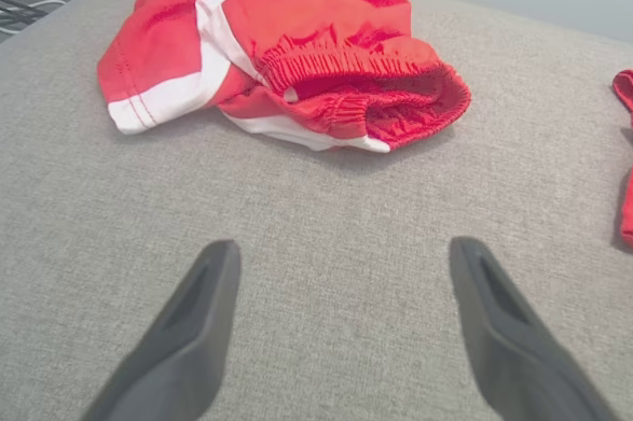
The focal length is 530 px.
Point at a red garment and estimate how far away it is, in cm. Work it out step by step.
Pixel: (270, 38)
Opposite edges: (119, 31), (437, 58)
Size in pixels = √((437 − 119)² + (58 − 31)²) = 319 px
Physical size ≈ 17.4 cm
Depth = focal length × physical size ÷ size in pixels = 530 × 17.4 ÷ 319 = 28.9 cm
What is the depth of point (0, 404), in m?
0.176
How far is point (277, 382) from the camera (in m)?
0.192
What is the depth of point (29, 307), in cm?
19.5
